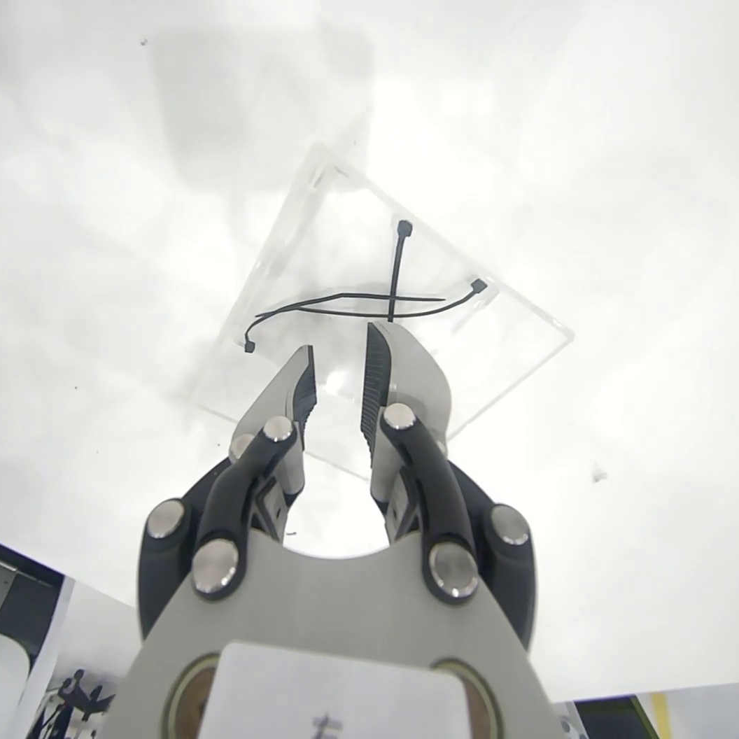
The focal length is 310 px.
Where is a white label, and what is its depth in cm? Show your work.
Location: (268, 691)
Endpoints: (211, 690), (463, 690)
Size in pixels = 463 - 211 = 252 px
Real size ~ 3.6 cm
Depth = focal length * real size / size in pixels = 310 * 3.6 / 252 = 4.4 cm
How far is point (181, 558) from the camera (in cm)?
6.3
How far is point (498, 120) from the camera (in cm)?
10.4
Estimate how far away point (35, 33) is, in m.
0.094
